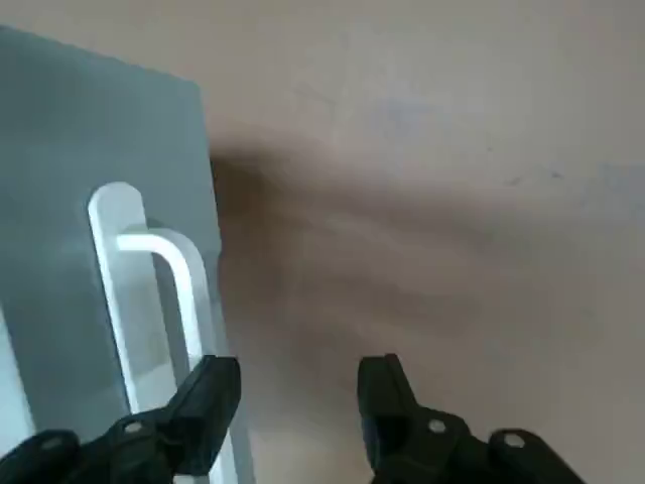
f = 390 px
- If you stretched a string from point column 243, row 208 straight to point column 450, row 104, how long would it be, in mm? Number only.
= 228
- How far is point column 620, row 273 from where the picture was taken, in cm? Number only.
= 35.3
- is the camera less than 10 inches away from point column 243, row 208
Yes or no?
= No
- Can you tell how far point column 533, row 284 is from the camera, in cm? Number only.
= 37.2
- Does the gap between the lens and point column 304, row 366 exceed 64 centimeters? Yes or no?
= No
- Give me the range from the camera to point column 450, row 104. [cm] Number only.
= 34.8
